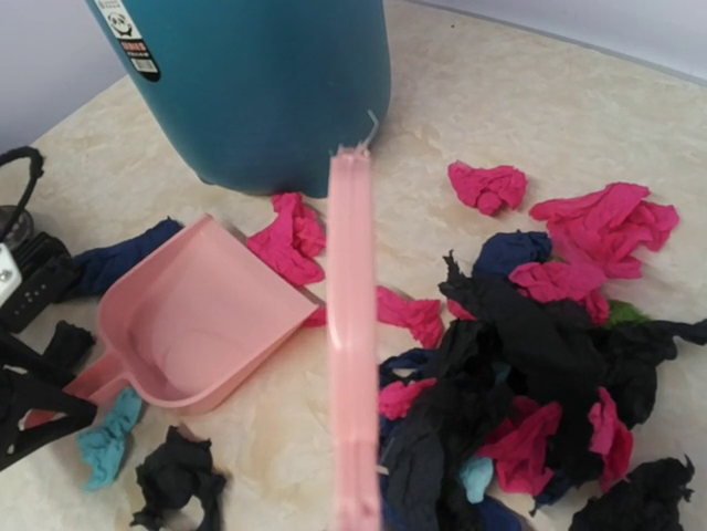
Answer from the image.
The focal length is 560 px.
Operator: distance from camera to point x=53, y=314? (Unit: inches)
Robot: 17.9 in.
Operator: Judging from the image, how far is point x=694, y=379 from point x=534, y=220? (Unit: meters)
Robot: That's roughly 0.163 m.
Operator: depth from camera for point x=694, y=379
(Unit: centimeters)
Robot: 30.7 cm.
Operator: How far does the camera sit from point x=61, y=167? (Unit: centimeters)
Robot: 60.3 cm from the camera.
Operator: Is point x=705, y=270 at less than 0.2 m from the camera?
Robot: no
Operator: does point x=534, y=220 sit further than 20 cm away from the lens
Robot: yes
